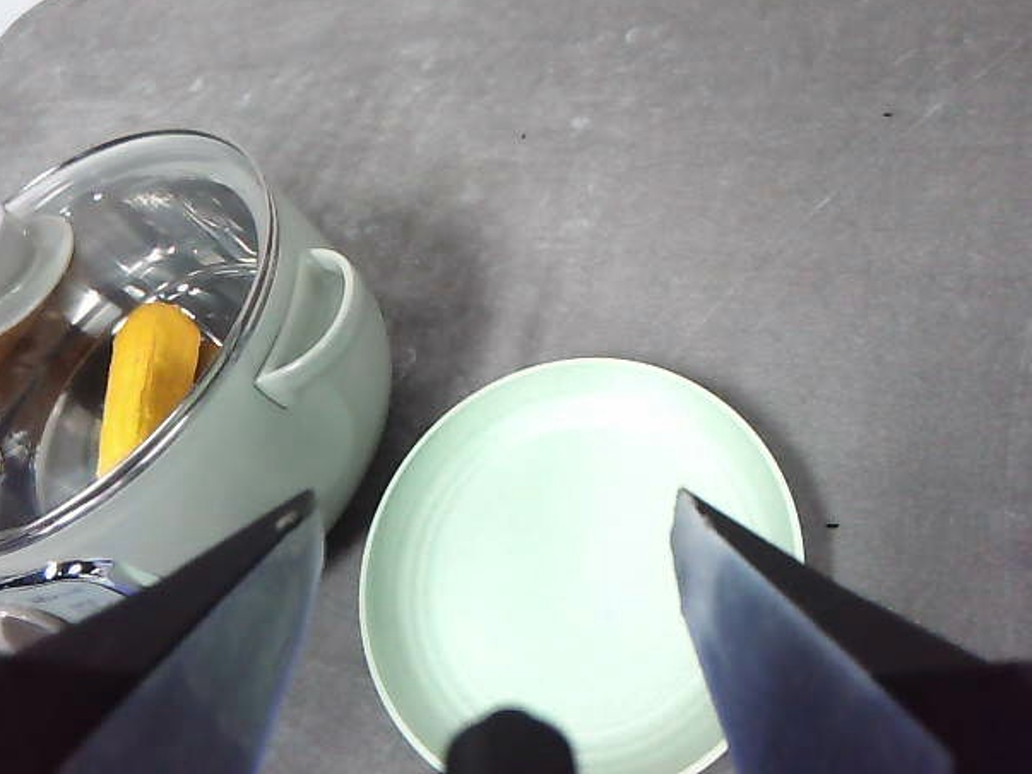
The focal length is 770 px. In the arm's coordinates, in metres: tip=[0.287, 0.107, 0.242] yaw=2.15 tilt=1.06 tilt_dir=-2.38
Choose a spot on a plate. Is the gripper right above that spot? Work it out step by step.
Plate: at (521, 589)
Spot straight below the gripper: (663, 762)
Error right in the image ~ -0.056 m
Error up in the image ~ 0.075 m
Image right, in the arm's axes = (cos(yaw), sin(yaw)) = (cos(2.15), sin(2.15)) = (-0.547, 0.837)
Image up, in the arm's axes = (-sin(yaw), cos(yaw)) = (-0.837, -0.547)
Move = error right * image right + error up * image up = -0.056 * (-0.547, 0.837) + 0.075 * (-0.837, -0.547) = (-0.032, -0.088) m
New position = tip + move = (0.287, 0.107) + (-0.032, -0.088) = (0.255, 0.019) m
Distance to move = sqrt((-0.032)**2 + (-0.088)**2) = 0.094 m
Lined up (within 0.02 m)? 0.094 >= 0.02, so no
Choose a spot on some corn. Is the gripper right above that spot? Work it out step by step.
Corn: at (154, 346)
Spot straight below the gripper: (663, 762)
Error right in the image ~ -0.242 m
Error up in the image ~ 0.202 m
Image right, in the arm's axes = (cos(yaw), sin(yaw)) = (cos(2.15), sin(2.15)) = (-0.547, 0.837)
Image up, in the arm's axes = (-sin(yaw), cos(yaw)) = (-0.837, -0.547)
Move = error right * image right + error up * image up = -0.242 * (-0.547, 0.837) + 0.202 * (-0.837, -0.547) = (-0.037, -0.313) m
New position = tip + move = (0.287, 0.107) + (-0.037, -0.313) = (0.250, -0.206) m
Distance to move = sqrt((-0.037)**2 + (-0.313)**2) = 0.315 m
Lined up (within 0.02 m)? 0.315 >= 0.02, so no
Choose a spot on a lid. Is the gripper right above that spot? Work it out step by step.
Lid: at (160, 216)
Spot straight below the gripper: (663, 762)
Error right in the image ~ -0.235 m
Error up in the image ~ 0.268 m
Image right, in the arm's axes = (cos(yaw), sin(yaw)) = (cos(2.15), sin(2.15)) = (-0.547, 0.837)
Image up, in the arm's axes = (-sin(yaw), cos(yaw)) = (-0.837, -0.547)
Move = error right * image right + error up * image up = -0.235 * (-0.547, 0.837) + 0.268 * (-0.837, -0.547) = (-0.096, -0.343) m
New position = tip + move = (0.287, 0.107) + (-0.096, -0.343) = (0.191, -0.236) m
Distance to move = sqrt((-0.096)**2 + (-0.343)**2) = 0.356 m
Lined up (within 0.02 m)? 0.356 >= 0.02, so no
